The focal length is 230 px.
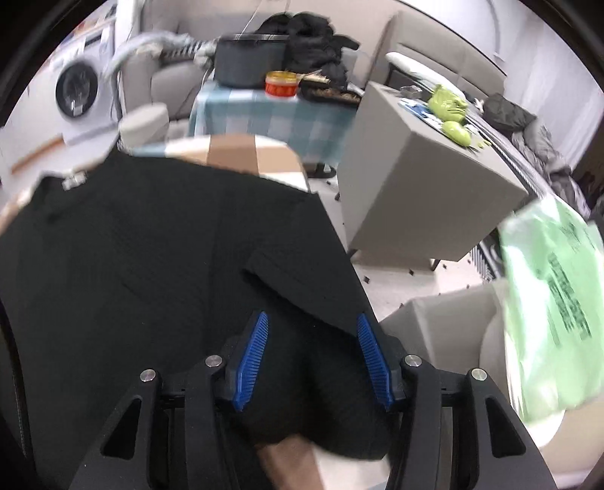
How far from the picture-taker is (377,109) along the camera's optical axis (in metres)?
0.49

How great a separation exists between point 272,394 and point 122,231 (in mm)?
202

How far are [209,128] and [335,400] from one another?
2.835ft

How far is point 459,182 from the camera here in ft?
1.40

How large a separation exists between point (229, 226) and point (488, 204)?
630mm

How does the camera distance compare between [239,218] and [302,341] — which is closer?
[302,341]

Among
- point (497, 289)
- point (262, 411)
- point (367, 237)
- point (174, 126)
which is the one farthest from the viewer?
point (174, 126)

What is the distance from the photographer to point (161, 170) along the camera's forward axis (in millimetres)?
219

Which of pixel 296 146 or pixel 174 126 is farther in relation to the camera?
pixel 174 126

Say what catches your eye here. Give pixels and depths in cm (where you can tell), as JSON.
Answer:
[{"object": "green packet", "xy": [551, 309]}, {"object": "checked table", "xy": [242, 151], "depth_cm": 28.9}, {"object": "grey box", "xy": [423, 204], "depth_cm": 49.6}]

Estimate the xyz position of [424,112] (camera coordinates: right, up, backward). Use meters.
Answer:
(0.299, 0.387, -0.456)

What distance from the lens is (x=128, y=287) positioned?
0.15 metres

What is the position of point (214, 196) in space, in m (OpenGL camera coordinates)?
(-0.096, 0.065, -0.214)

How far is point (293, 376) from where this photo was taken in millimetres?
149

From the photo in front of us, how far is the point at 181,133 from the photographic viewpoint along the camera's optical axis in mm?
1030

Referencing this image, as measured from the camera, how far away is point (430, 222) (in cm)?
54.9

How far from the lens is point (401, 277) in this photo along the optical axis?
82.9 centimetres

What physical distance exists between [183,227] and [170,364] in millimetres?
119
